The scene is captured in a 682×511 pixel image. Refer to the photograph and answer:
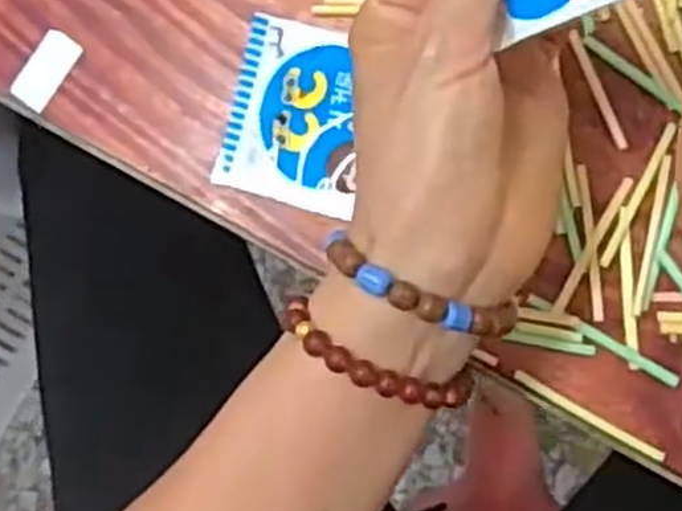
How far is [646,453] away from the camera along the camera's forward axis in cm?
36.1

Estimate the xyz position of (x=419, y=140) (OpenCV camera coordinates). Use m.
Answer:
(0.022, -0.033, 0.272)

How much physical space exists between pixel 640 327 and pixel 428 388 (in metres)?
0.115

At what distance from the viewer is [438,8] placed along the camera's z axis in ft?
0.900

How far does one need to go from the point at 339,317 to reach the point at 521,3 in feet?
0.345

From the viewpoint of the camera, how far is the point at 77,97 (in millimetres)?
405

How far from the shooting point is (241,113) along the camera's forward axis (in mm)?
388

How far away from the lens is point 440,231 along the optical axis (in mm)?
272

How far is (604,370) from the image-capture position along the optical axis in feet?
1.208

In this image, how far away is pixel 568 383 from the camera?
14.57 inches

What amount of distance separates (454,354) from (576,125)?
0.127 m

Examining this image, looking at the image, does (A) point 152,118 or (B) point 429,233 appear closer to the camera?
(B) point 429,233

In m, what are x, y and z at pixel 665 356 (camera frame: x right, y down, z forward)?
(0.122, 0.037, 0.365)

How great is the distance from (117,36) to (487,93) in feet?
0.630

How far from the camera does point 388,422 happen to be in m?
0.298

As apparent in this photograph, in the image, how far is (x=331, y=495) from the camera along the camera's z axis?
0.973 ft

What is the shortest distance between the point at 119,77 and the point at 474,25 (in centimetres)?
18.4

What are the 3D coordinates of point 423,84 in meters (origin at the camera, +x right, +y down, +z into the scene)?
(0.023, -0.049, 0.272)
